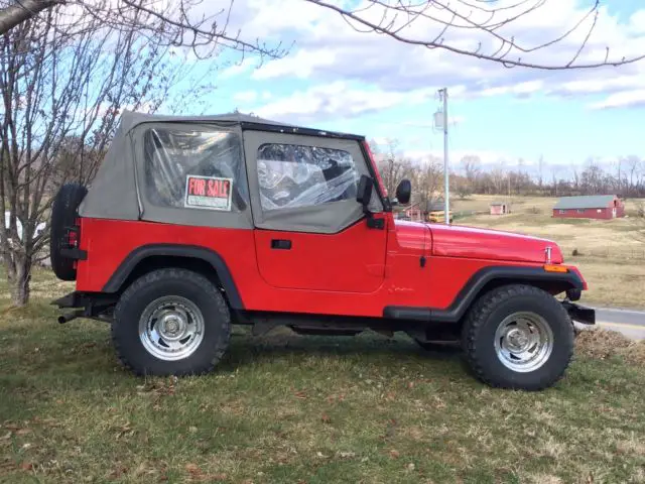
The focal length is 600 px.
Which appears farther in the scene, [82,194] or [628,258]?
[628,258]

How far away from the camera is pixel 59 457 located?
3.46 m

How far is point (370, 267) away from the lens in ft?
16.5

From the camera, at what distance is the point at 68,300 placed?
4.93 metres

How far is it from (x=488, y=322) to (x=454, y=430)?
3.91 feet

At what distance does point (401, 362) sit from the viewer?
19.1 ft

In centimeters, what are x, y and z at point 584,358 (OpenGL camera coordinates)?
(282, -126, -643)

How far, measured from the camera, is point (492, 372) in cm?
511

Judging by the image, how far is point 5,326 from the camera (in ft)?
23.2

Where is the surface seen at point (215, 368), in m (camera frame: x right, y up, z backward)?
(-0.93, -1.10, -5.16)

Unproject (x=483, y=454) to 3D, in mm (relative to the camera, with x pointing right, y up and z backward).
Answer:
(1039, -1371, -3855)

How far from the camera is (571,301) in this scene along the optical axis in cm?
578

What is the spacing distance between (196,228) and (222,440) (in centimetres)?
176

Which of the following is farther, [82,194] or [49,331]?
[49,331]

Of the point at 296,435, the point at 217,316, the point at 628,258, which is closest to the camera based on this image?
the point at 296,435

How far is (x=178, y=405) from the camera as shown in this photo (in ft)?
14.0

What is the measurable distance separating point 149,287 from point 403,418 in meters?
2.23

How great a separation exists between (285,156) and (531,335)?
106 inches

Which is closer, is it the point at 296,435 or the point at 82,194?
the point at 296,435

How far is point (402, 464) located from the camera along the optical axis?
12.0 ft

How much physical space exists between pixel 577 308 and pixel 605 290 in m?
15.2

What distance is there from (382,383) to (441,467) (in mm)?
1519

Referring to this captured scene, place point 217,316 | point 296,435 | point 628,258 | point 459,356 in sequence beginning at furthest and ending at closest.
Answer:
point 628,258 > point 459,356 > point 217,316 > point 296,435
